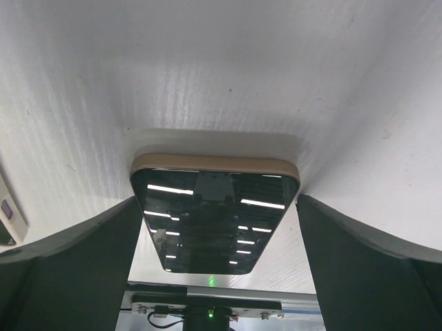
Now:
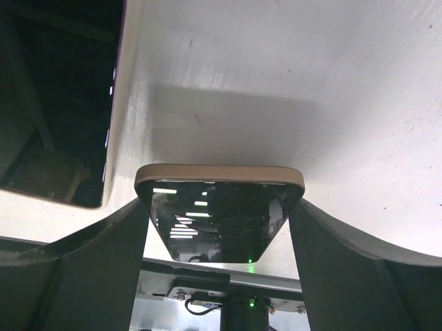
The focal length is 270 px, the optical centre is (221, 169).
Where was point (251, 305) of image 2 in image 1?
[210, 315]
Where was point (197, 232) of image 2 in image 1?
hidden
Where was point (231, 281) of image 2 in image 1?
[188, 293]
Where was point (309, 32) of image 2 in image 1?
[126, 99]
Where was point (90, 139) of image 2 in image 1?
out of view
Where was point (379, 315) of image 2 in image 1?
on the gripper
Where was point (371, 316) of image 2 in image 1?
on the gripper
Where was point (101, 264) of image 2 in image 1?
on the gripper
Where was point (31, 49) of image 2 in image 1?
out of view
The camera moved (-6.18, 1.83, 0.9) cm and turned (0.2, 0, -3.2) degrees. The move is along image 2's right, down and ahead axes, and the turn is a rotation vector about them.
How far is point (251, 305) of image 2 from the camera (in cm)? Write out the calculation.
Match in image 1: (210, 315)
Lens distortion: small
Corrected for the turn = (210, 315) rotated by (-0.2, 0, 3.2) degrees = (202, 315)
Disparity in x = 202 − 251 = -49 px
Pixels from centre = 202 − 221 = -19 px
Depth = (focal length × move right − pixels from centre × move ahead) / disparity = (270 × (-6.18) − (-19) × 0.9) / (-49) = (-1668.6 − (-17.1)) / (-49) = -1651.5 / (-49) = 33.7 cm
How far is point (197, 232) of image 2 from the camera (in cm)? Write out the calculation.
Match in image 1: hidden, so can't triangulate
Estimated depth ≈ 16.0 cm
